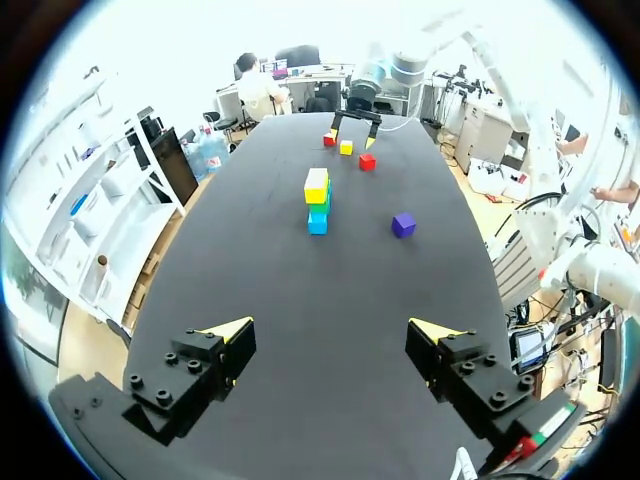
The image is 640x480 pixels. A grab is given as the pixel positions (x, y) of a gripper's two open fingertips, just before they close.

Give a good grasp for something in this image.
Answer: [[351, 166], [381, 165]]

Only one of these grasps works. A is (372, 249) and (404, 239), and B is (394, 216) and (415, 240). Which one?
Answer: B

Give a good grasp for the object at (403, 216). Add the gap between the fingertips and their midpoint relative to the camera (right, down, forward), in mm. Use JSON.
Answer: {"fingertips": [[383, 227], [419, 228]], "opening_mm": 71, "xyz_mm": [134, -30, 372]}

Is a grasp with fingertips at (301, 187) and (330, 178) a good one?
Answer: Yes

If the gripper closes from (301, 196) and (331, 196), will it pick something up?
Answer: Yes

